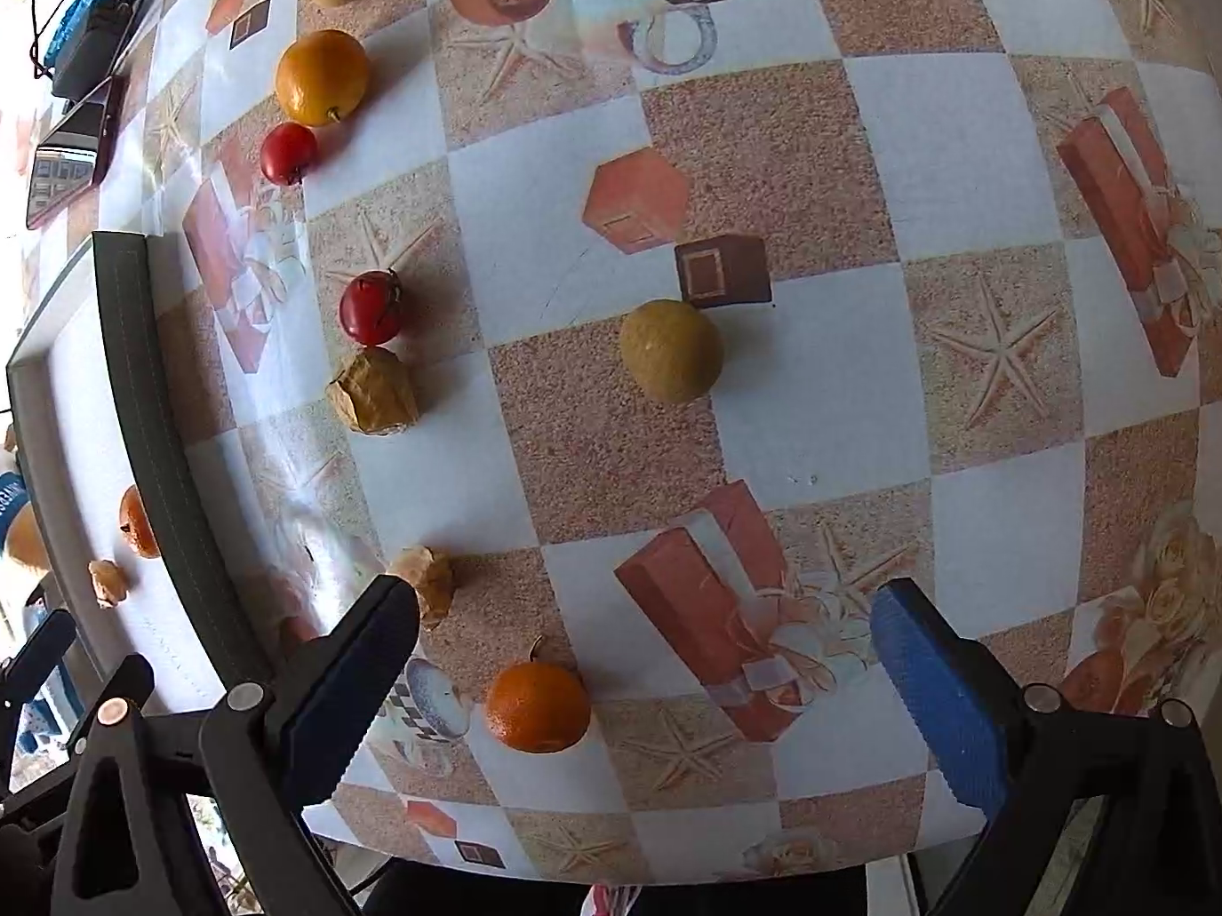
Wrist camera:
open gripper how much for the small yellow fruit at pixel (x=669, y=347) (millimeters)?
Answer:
I'd say 32 mm.
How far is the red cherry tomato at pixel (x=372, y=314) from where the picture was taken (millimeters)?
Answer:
About 168 mm.
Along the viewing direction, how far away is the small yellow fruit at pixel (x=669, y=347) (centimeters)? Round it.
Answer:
I'd estimate 15 cm.
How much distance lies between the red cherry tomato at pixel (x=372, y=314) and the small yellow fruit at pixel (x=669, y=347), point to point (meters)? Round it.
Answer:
I'd say 0.10 m.
